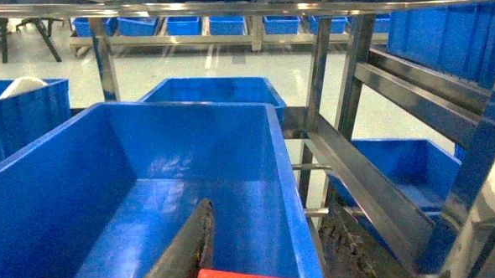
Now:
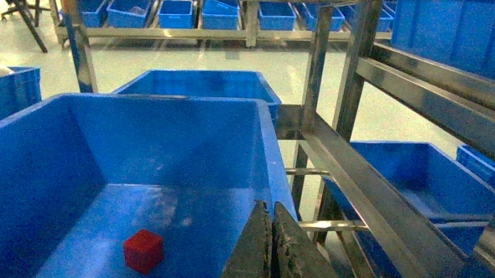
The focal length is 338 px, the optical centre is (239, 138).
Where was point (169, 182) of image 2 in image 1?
[190, 177]
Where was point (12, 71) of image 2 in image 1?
[45, 83]
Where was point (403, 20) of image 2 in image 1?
[397, 26]
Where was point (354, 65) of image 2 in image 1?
[352, 70]
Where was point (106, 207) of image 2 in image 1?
[139, 198]
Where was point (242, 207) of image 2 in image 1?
[255, 197]
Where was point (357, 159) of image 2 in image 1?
[358, 156]
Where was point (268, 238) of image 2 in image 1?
on the gripper
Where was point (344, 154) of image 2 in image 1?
[345, 151]
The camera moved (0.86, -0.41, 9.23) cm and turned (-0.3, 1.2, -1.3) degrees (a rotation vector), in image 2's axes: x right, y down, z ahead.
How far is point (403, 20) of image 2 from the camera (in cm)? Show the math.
Same point in image 1: (397, 26)
Lens distortion: small
With the camera's turn undone = (397, 26) rotated by (0.3, -1.2, 1.3) degrees = (391, 29)
Parallax in x = 391 − 403 = -12 px
Pixels from centre = 391 − 239 = 152 px
Depth = (focal length × move right − pixels from centre × move ahead) ÷ parallax = (338 × 0.86 − 152 × 9.23) ÷ (-12) = (290.68 − 1402.96) ÷ (-12) = -1112.28 ÷ (-12) = 92.7 cm
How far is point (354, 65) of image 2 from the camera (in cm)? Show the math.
Same point in image 1: (352, 70)
Lens distortion: small
With the camera's turn undone = (352, 70) rotated by (0.3, -1.2, 1.3) degrees = (346, 71)
Parallax in x = 346 − 354 = -8 px, too small to triangulate
Depth ≈ 89.0 cm
